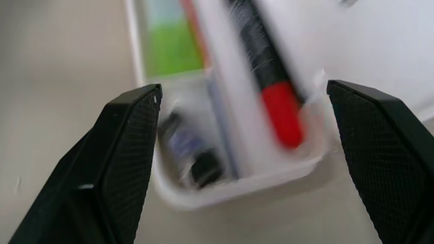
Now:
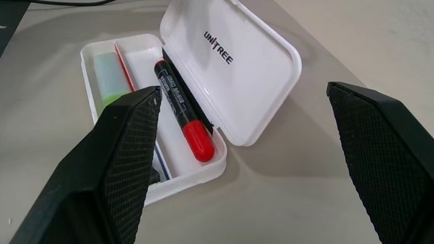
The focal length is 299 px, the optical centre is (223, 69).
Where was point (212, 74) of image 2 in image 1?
[315, 15]
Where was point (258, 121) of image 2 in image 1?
hidden
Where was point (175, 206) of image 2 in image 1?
[241, 211]
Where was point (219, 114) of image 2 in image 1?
[318, 81]
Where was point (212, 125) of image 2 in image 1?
[307, 97]
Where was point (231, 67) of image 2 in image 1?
[355, 12]
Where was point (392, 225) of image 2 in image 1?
on the gripper
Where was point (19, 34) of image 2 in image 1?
out of view
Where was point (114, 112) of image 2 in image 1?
on the gripper
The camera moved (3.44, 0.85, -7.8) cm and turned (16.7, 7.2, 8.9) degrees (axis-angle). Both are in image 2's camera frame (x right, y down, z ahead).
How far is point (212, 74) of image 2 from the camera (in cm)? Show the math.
Match in image 1: (315, 15)
Lens distortion: small
Without the rotation = (315, 15) rotated by (-16.7, -7.2, -8.9) degrees = (272, 93)
Parallax in x = 272 - 212 = 60 px
Pixels from centre = 272 - 223 = 49 px
Depth = (focal length · move right - pixels from centre · move ahead) / parallax = (299 · 3.44 - 49 · (-7.8)) / 60 = (1028.56 - (-382.2)) / 60 = 1410.76 / 60 = 23.5 cm
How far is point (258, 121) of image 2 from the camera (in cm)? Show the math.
Match in image 1: hidden, so can't triangulate
Depth by eye ≈ 19.4 cm
